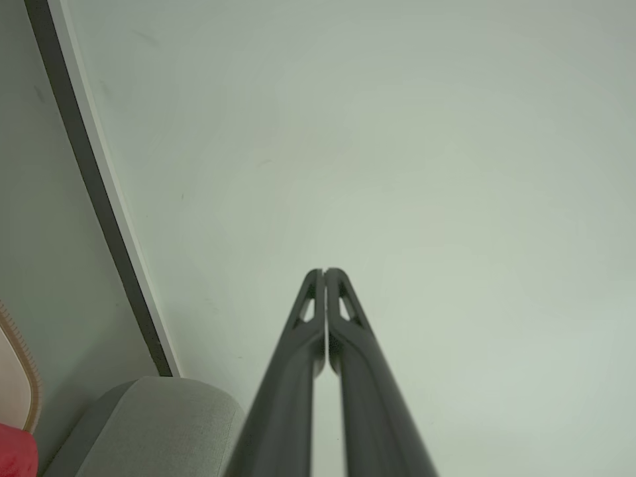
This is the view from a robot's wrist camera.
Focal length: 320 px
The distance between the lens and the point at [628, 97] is 20.9 in.
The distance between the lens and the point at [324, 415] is 36.8 in.
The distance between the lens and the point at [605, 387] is 34.7 in.
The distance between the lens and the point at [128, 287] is 30.6 in.
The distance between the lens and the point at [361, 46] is 20.8 in.
